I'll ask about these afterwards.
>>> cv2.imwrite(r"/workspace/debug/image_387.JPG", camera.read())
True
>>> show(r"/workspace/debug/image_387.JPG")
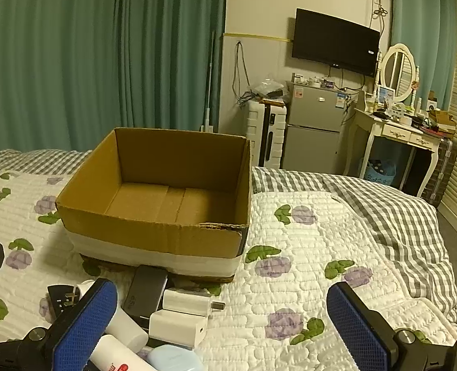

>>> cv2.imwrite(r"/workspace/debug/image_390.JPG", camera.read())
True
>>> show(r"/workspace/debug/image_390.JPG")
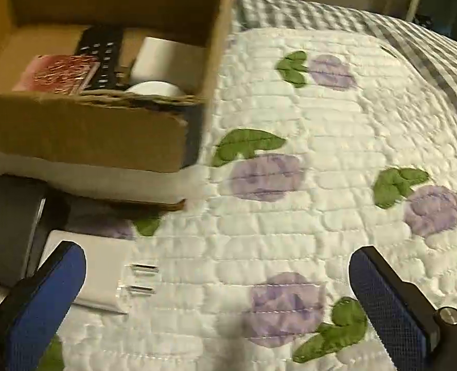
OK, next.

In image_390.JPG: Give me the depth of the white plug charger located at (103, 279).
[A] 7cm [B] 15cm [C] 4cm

[B] 15cm

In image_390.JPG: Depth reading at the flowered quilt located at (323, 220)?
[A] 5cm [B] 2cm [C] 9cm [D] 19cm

[D] 19cm

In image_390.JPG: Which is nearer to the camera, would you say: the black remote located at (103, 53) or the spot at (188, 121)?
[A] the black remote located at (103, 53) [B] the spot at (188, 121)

[B] the spot at (188, 121)

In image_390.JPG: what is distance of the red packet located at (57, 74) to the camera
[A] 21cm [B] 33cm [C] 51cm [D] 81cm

[A] 21cm

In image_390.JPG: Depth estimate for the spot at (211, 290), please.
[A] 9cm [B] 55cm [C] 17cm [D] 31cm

[C] 17cm

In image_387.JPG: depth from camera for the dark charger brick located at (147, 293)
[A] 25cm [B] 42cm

[A] 25cm

